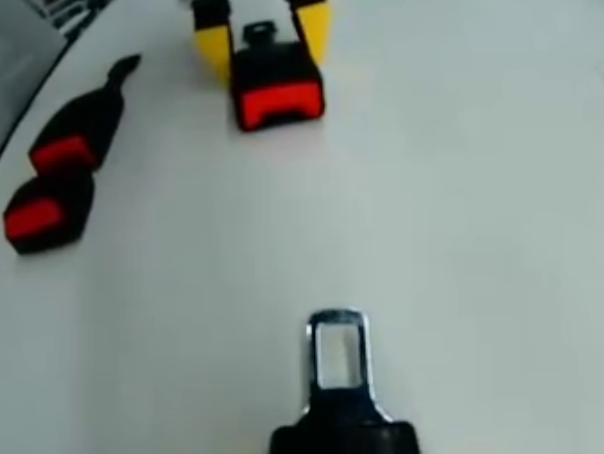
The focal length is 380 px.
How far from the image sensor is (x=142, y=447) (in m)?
0.124

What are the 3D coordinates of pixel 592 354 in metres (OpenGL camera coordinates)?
(0.134, -0.052, -0.130)

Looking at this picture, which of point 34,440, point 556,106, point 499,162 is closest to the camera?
point 34,440

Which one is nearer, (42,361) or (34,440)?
(34,440)

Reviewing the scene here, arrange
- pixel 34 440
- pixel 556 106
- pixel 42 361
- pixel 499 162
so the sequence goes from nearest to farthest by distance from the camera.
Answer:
pixel 34 440 < pixel 42 361 < pixel 499 162 < pixel 556 106

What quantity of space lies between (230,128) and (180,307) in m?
0.116

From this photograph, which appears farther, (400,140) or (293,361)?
(400,140)

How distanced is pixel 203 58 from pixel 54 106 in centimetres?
14.6

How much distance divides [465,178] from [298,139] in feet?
0.309

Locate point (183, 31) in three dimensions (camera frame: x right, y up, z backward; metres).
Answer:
(-0.117, 0.198, -0.328)

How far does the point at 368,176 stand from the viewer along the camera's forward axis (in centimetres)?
19.3

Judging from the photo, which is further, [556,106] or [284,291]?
[556,106]

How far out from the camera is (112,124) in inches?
8.86

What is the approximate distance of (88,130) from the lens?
199 mm

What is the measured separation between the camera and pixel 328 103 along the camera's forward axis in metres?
0.231

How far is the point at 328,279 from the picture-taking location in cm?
16.1

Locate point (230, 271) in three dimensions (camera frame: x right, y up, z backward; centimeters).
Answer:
(-3.2, -1.9, -16.7)

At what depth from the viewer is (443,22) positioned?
31.3cm

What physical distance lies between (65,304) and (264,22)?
0.871ft

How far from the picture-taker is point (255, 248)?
0.565 feet

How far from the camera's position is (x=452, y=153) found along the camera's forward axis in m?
0.202

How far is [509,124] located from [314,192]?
14.3 centimetres

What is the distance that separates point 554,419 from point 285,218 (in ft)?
0.501
